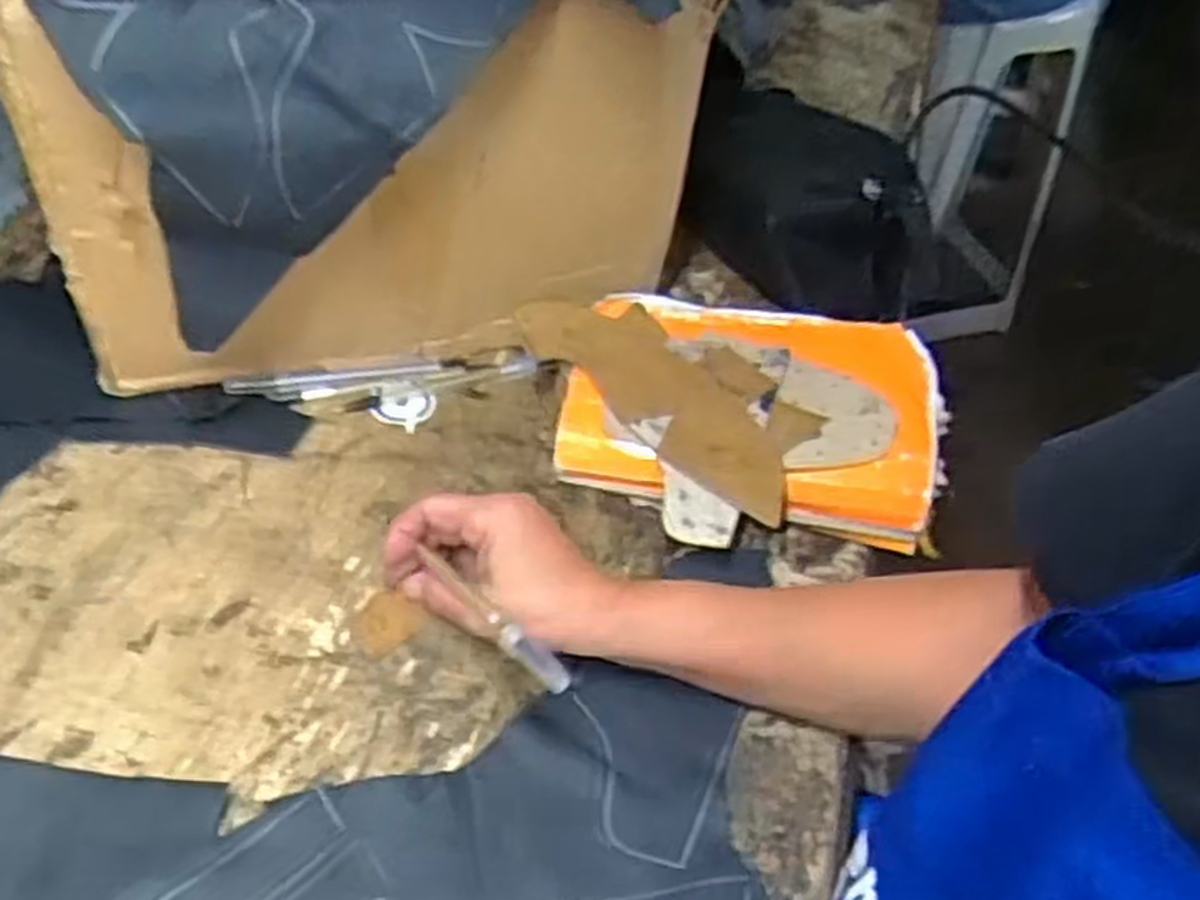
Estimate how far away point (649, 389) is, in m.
0.576
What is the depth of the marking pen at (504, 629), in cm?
46.4
